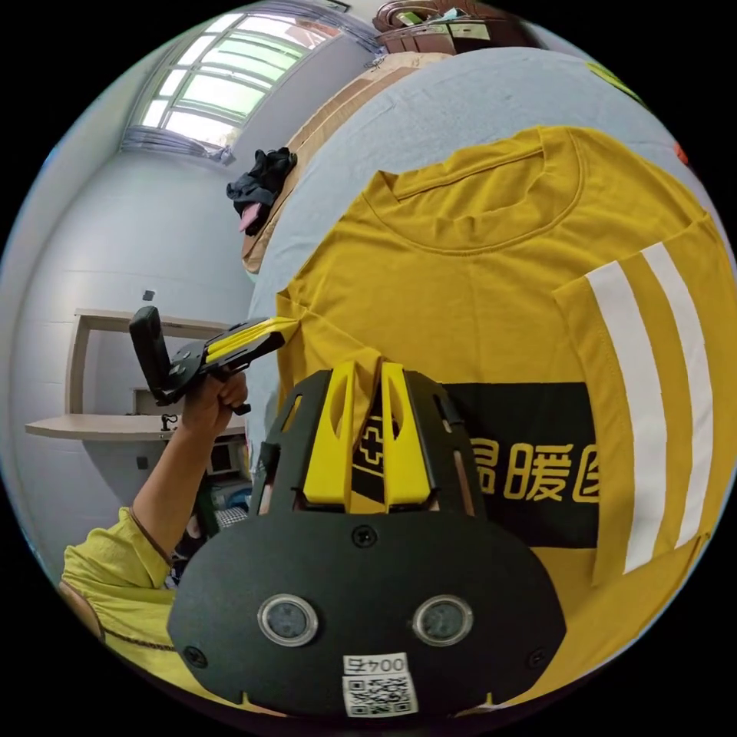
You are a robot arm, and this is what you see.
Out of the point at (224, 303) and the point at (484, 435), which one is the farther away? point at (224, 303)
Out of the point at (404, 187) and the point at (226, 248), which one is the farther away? point at (226, 248)
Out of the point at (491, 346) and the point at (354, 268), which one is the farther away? point at (354, 268)
